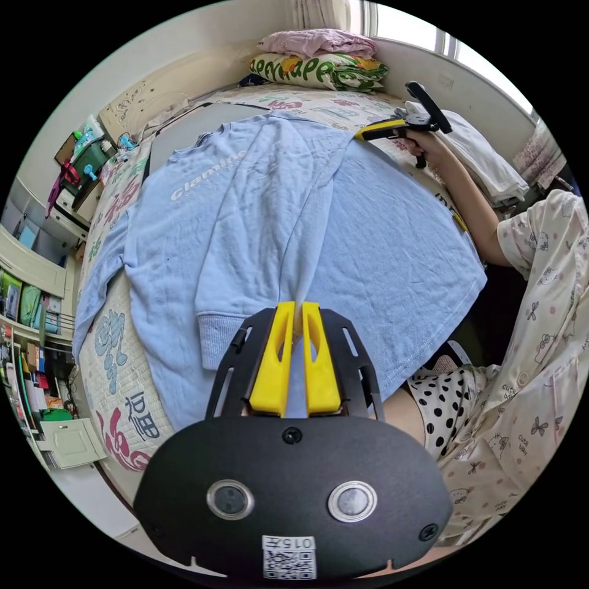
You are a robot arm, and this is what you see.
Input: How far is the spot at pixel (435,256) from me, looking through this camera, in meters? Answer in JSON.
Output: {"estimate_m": 0.274}
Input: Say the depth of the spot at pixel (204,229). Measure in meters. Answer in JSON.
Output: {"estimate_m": 0.319}
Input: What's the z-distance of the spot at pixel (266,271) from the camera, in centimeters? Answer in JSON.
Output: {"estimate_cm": 28.7}
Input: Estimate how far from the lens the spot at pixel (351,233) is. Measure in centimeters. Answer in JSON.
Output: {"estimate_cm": 29.5}
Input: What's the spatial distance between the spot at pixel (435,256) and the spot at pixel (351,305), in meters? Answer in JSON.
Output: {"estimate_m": 0.218}
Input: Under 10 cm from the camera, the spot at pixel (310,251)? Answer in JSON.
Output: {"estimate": false}
